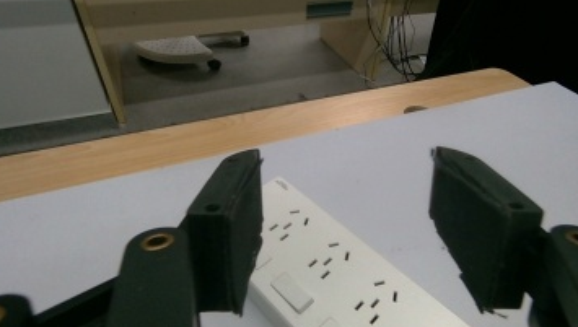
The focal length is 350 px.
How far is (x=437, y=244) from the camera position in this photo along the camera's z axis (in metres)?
0.303

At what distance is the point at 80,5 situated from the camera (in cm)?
116.5

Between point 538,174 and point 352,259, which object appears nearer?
point 352,259

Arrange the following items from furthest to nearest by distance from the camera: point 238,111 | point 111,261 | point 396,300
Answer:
point 238,111, point 111,261, point 396,300

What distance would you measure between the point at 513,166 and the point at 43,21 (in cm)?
136.4

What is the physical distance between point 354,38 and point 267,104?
1.972 ft

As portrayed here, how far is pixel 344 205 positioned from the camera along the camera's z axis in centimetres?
33.4

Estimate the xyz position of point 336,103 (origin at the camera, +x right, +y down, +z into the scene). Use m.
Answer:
(0.069, -0.087, 0.507)

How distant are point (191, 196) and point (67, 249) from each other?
104 millimetres

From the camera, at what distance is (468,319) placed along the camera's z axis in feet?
0.833

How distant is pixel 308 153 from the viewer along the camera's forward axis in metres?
0.389

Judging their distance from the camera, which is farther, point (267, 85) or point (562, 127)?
point (267, 85)

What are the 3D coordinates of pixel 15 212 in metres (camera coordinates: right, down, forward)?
(-0.237, 0.042, 0.321)

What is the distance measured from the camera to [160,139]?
43.5 cm

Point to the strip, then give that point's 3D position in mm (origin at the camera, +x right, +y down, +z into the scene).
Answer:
(349, 283), at (43, 85, 248)

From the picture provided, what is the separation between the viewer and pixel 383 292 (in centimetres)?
24.4

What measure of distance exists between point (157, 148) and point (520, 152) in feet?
1.405

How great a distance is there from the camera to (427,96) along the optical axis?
0.531 metres
